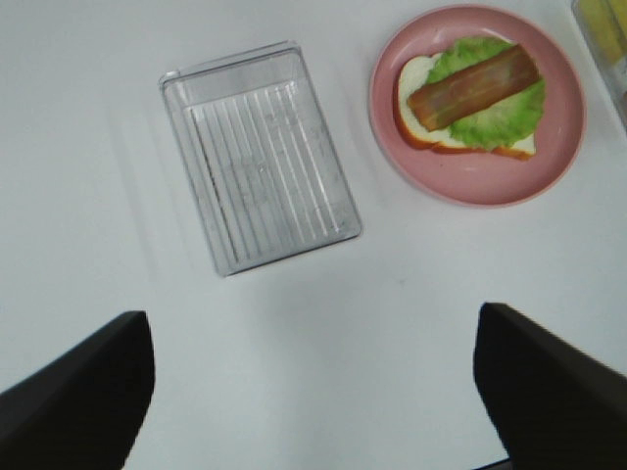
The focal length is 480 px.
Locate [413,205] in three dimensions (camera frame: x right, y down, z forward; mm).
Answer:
(100, -8, 472)

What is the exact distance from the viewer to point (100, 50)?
486 mm

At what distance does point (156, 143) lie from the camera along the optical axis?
0.471 m

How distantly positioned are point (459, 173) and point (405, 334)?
16.5cm

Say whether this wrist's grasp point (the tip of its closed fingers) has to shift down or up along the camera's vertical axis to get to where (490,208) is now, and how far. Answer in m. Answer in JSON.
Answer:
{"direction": "up", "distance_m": 0.037}

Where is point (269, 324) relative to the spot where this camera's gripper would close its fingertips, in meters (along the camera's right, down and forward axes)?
(-0.038, 0.070, 0.322)

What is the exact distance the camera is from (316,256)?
1.502ft

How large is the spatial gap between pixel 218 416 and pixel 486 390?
14.13 inches

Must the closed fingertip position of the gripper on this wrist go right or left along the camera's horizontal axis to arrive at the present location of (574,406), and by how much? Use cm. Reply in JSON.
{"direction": "right", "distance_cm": 4.4}

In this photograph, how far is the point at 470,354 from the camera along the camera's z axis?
446 millimetres

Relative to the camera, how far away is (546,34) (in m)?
0.475

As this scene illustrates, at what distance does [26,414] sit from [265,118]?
426 mm

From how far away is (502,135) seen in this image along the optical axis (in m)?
0.461

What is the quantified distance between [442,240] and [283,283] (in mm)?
158

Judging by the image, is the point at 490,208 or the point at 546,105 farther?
the point at 546,105

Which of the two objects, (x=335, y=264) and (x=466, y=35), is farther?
(x=466, y=35)

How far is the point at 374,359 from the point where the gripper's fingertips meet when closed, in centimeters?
34.0

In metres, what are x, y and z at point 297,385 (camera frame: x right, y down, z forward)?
(-0.013, 0.153, 0.433)

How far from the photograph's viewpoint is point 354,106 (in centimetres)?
49.0

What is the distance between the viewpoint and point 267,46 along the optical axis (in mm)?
495

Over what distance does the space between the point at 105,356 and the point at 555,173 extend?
45.7 centimetres

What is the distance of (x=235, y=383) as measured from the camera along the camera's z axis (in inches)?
16.96

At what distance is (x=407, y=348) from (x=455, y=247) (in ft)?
0.348

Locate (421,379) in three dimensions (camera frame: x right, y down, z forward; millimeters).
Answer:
(99, 150, 439)

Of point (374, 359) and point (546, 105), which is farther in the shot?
point (546, 105)
